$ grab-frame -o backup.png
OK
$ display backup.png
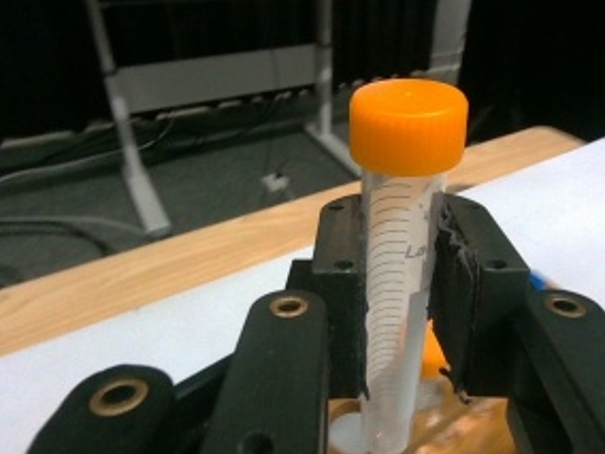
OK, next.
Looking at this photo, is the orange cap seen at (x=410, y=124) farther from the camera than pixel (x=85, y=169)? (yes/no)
no
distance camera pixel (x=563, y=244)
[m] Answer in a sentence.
The camera is 0.40 metres from pixel (x=563, y=244).
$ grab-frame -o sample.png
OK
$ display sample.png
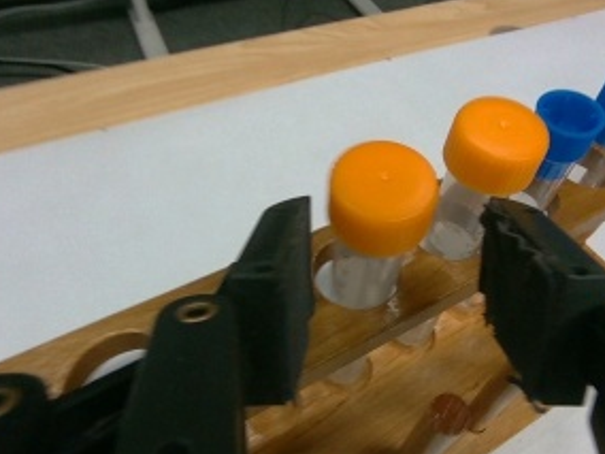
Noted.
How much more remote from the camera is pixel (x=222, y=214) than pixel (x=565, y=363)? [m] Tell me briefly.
Roughly 0.18 metres.
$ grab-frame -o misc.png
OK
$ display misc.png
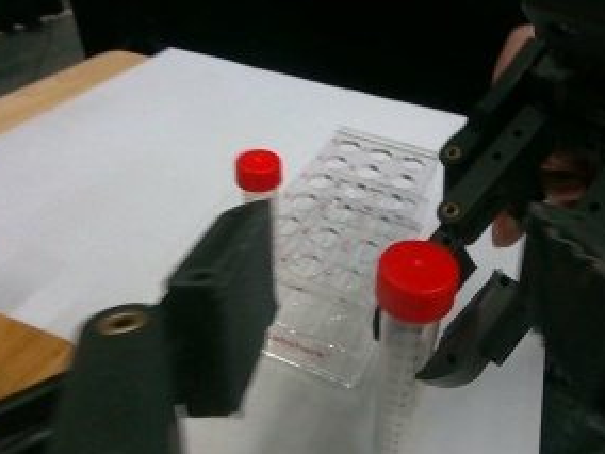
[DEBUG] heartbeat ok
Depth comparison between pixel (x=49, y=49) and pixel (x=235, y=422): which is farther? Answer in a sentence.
Pixel (x=49, y=49) is further.
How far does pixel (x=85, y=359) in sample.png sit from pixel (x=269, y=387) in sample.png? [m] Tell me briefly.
Close to 0.05 metres.
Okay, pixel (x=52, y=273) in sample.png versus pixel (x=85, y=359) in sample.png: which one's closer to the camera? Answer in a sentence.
That would be pixel (x=85, y=359) in sample.png.
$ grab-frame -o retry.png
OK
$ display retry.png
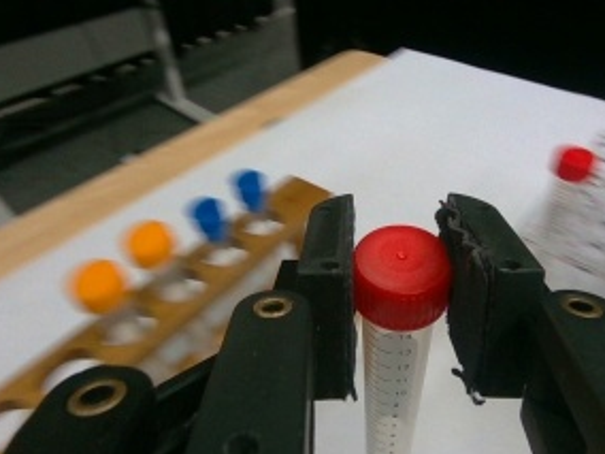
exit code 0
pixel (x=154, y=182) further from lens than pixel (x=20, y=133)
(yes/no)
no
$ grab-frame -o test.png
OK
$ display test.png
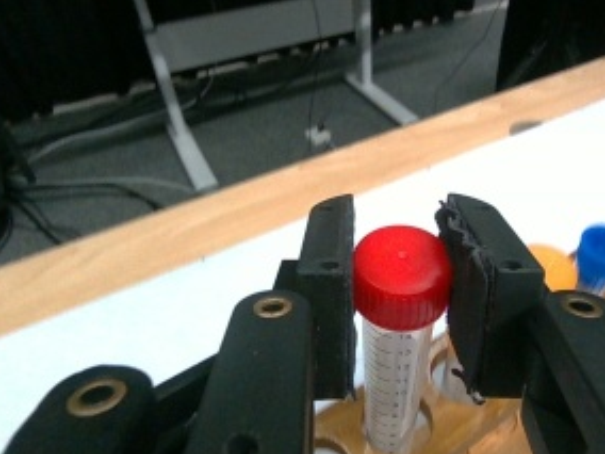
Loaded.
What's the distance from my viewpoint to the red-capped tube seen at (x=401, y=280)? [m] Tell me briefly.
Close to 0.08 metres.
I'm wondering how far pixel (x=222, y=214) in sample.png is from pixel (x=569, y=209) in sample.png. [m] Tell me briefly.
Estimated: 0.17 metres.
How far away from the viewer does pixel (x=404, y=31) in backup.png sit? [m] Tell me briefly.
Depth: 2.36 metres.
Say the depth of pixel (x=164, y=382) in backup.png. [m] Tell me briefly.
0.06 metres or so.
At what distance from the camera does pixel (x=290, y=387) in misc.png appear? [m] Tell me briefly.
Somewhere near 0.27 metres.
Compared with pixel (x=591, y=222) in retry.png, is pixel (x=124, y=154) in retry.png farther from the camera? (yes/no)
yes
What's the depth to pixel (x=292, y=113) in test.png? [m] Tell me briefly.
1.76 metres, roughly.
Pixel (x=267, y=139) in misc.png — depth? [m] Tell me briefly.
About 0.47 metres.
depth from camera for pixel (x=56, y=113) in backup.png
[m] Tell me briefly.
Estimated at 1.92 metres.
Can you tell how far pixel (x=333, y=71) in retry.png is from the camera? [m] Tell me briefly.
Estimated at 0.67 metres.
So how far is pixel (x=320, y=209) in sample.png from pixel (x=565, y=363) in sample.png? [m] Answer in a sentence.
The distance is about 0.19 metres.
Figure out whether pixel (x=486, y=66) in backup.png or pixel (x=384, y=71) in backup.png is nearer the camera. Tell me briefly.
Should be pixel (x=486, y=66) in backup.png.
